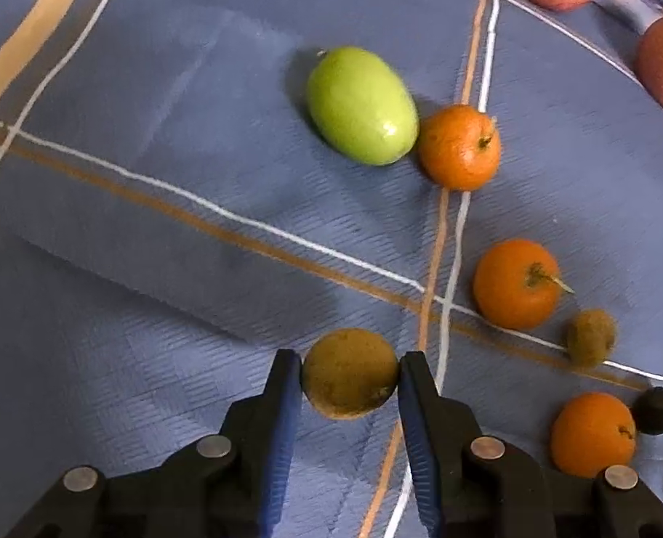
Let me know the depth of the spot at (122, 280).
~14.9 cm
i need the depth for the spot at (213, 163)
~16.8 cm
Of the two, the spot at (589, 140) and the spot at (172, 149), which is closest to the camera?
the spot at (172, 149)
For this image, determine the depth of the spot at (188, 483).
~6.7 cm
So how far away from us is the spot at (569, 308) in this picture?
~18.9 cm
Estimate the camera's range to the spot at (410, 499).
~15.1 cm
